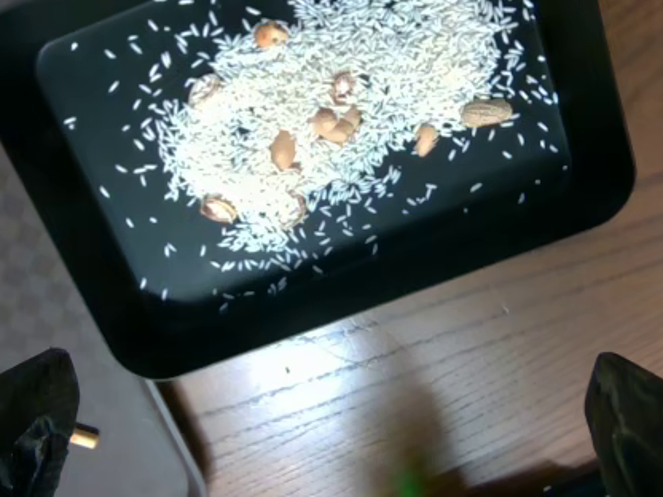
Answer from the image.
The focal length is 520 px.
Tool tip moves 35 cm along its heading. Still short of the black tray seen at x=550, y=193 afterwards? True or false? false
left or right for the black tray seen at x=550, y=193 right
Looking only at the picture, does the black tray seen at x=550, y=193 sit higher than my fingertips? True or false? true
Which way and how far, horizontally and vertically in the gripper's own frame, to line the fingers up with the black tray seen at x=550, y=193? 12.4 cm to the right and 4.1 cm down
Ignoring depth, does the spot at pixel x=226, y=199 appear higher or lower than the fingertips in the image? higher
